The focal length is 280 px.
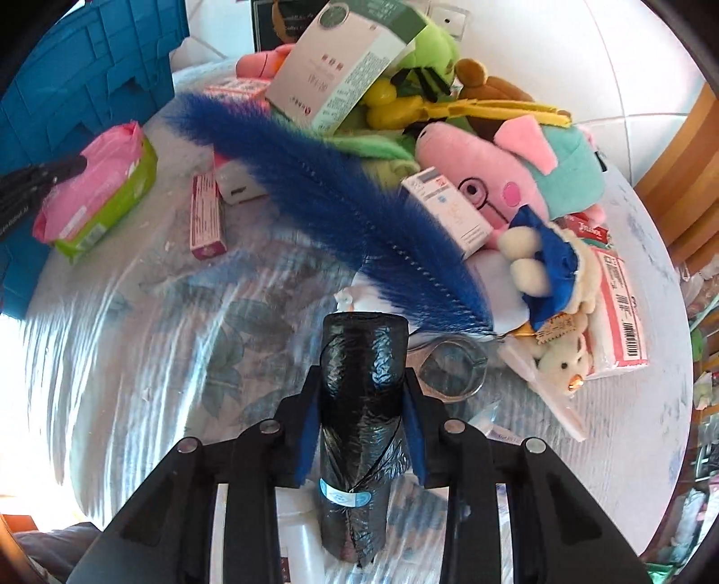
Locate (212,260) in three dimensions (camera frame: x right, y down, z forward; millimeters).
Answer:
(-122, -36, 206)

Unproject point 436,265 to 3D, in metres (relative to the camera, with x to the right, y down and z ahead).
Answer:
(0.044, -0.021, 0.150)

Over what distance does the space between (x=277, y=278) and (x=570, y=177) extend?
25.3cm

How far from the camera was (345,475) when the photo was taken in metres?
0.10

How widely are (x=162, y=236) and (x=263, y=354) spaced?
163mm

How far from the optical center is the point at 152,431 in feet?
0.49

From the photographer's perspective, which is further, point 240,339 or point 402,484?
point 240,339

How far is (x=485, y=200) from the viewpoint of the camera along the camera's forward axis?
173 millimetres

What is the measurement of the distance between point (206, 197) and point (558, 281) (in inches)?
10.93

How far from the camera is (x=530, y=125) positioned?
6.09 inches

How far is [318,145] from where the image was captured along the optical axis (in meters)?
0.16

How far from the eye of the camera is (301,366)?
0.18 metres

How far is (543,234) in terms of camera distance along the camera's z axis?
12.9cm

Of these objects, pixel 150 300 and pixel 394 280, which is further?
pixel 150 300

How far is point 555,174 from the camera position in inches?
6.25

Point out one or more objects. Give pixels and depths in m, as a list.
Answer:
- long blue feather (324, 198): 0.162 m
- black bin-bag roll (362, 404): 0.097 m

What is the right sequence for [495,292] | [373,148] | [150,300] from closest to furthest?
[495,292], [373,148], [150,300]

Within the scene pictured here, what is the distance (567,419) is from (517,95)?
312mm
